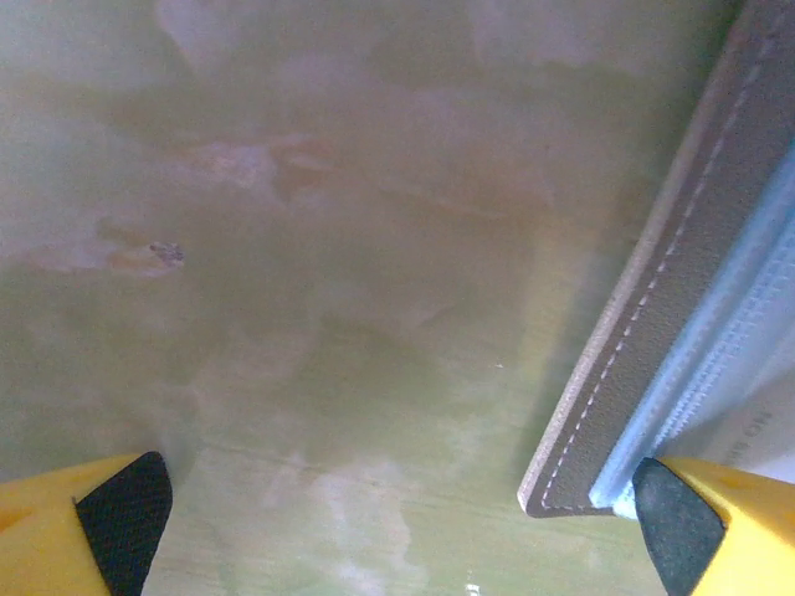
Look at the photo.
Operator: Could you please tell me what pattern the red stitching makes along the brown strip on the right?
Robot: The stitching is pale, not red; it forms a dashed line.
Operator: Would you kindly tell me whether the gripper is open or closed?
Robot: The gripper is open, with its two fingers spread apart.
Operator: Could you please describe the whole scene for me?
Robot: The camera looks closely at a mottled, marble-like surface in greenish and pinkish-brown tones. On the right is part of an item with a stitched brown edge, a light blue strip and a whitish area with some faint lettering. Two yellow gripper fingers with dark tips reach in from the lower corners.
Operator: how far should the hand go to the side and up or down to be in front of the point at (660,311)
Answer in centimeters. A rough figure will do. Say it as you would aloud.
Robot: Four centimetres to the right; three centimetres up.
